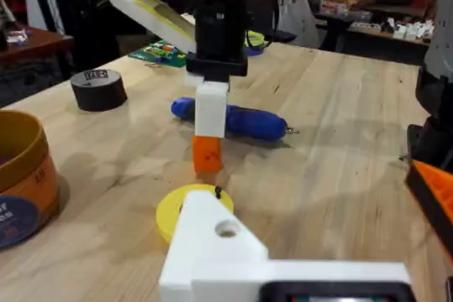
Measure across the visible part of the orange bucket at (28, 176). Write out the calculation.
Physical span ≈ 14.1 cm
Opposite edges: (28, 114), (28, 236)
Span in pixels = 236 − 114 = 122 px
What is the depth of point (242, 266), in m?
0.105
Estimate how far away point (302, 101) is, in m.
0.646
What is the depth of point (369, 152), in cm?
50.5
